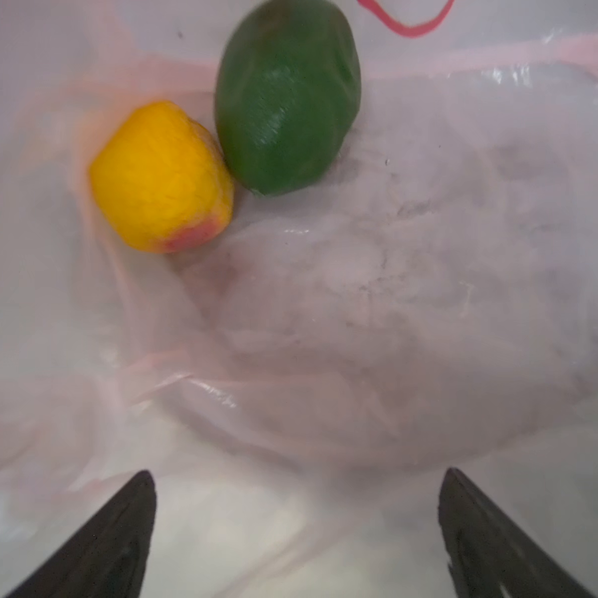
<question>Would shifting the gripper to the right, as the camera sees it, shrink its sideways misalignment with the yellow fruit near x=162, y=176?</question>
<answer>no</answer>
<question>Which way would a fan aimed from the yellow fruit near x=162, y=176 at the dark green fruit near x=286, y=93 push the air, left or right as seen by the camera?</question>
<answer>right</answer>
